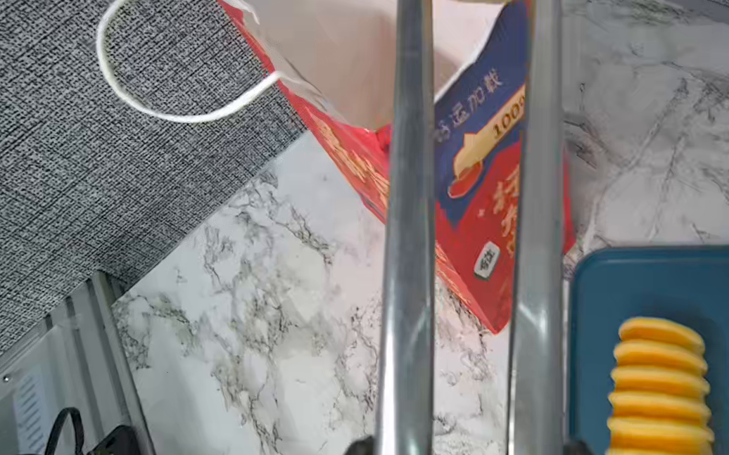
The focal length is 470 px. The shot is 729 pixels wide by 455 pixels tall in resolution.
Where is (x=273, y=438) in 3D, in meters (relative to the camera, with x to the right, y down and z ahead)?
(-0.075, 0.178, 0.469)

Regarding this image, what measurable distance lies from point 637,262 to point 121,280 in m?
0.646

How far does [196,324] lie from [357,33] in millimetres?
358

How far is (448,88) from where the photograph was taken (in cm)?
21.8

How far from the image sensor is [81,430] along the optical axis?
551 millimetres

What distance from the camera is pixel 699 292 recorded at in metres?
0.332

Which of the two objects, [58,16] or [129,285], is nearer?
[58,16]

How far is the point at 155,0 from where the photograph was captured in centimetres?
55.8

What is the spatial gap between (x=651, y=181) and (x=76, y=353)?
0.662m

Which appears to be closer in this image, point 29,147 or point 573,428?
point 573,428

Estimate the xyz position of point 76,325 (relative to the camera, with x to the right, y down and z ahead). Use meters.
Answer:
(-0.332, 0.108, 0.669)

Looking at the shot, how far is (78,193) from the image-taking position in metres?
0.636

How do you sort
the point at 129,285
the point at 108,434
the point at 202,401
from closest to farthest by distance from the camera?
the point at 202,401 → the point at 108,434 → the point at 129,285

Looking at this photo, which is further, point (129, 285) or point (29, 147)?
point (129, 285)

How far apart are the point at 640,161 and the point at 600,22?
0.647 feet

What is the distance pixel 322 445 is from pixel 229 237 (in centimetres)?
27.6

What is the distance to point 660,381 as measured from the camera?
0.953 feet

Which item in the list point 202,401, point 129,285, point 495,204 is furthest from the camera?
point 129,285

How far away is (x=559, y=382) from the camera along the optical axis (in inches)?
2.63

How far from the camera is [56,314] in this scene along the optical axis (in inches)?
27.33

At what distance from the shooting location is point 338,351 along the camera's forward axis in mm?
477

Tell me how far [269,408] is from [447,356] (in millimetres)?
180

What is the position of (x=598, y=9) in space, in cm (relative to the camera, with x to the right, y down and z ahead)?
(28.4, -24.8, 51.7)
